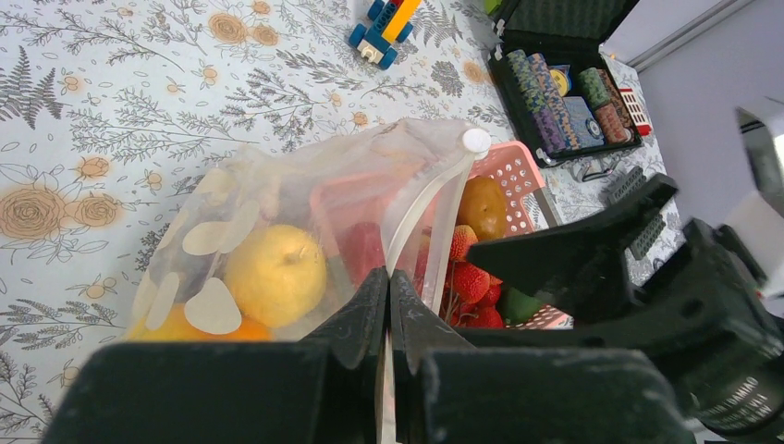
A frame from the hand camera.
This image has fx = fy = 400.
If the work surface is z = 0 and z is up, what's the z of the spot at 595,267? Its height is 9.3 inches.
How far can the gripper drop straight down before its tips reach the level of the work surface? I'd estimate 9.9 inches.
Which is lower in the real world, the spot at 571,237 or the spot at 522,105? It's the spot at 522,105.
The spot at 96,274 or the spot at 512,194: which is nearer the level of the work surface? It's the spot at 96,274.
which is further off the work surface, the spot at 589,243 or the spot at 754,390 The spot at 754,390 is higher.
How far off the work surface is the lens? It's 15.1 inches up.
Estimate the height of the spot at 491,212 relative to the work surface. It's 2.1 inches up.
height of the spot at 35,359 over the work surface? Its height is 0.0 inches.
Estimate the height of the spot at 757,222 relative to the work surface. Its height is 12.5 inches.
